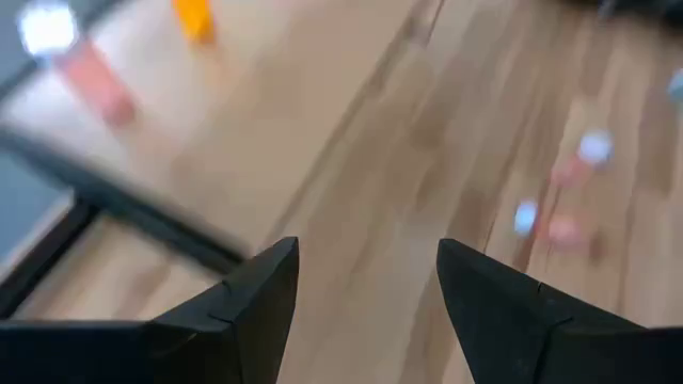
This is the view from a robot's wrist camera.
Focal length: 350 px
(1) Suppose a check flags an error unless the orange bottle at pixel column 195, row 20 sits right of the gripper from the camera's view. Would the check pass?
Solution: no
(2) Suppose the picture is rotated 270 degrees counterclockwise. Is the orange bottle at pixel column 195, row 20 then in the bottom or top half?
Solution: top
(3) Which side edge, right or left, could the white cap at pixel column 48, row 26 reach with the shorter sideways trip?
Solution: left
